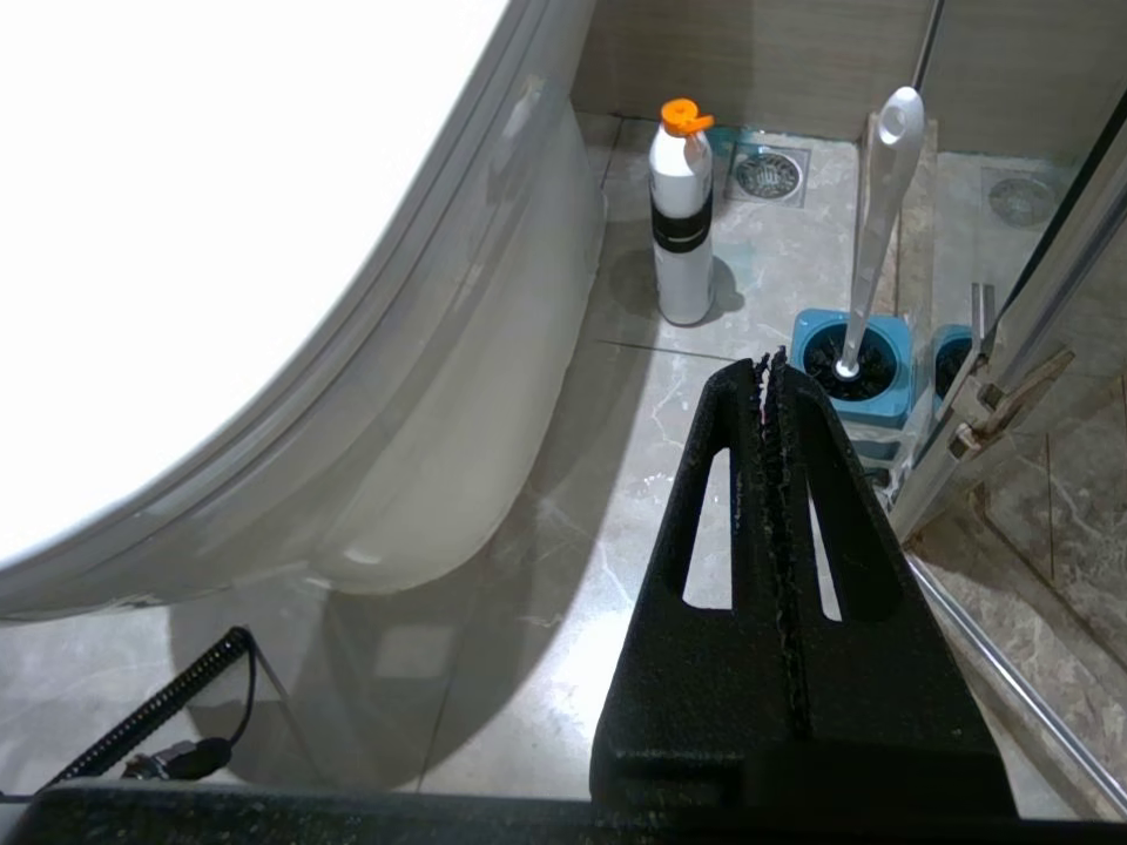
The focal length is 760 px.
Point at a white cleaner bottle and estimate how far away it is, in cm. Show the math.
Location: (679, 148)
Opposite edges: (651, 211), (711, 212)
Size in the image = sqrt((711 - 651)**2 + (212 - 211)**2) = 60 px
True size ~ 5.3 cm
Depth = focal length * true size / size in the image = 760 * 5.3 / 60 = 67.1 cm
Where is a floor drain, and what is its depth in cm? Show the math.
Location: (768, 174)
Opposite edges: (734, 176), (800, 176)
Size in the image = 800 - 734 = 66 px
True size ~ 8.0 cm
Depth = focal length * true size / size in the image = 760 * 8.0 / 66 = 92.1 cm
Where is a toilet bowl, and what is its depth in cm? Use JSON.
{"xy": [267, 203], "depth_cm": 38.1}
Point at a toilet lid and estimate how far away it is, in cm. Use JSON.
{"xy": [179, 144], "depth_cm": 40.8}
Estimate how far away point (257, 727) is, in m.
0.66
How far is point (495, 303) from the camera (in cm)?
60.7
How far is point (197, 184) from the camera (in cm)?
39.2
